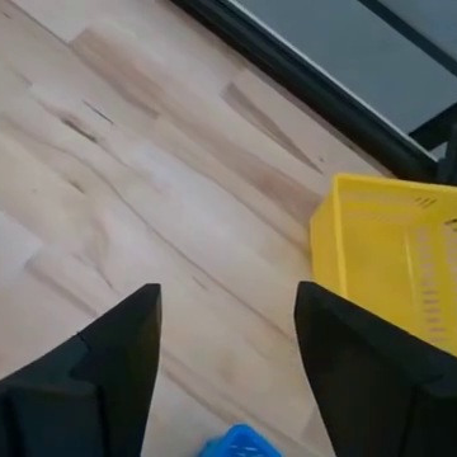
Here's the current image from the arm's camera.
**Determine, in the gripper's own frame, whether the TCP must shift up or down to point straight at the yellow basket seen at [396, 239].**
down

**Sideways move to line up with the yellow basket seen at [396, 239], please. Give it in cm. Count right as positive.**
15.5

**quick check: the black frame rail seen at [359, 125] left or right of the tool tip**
right

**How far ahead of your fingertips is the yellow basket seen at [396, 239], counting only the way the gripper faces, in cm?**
21.6

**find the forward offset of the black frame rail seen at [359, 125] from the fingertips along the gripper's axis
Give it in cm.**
26.6

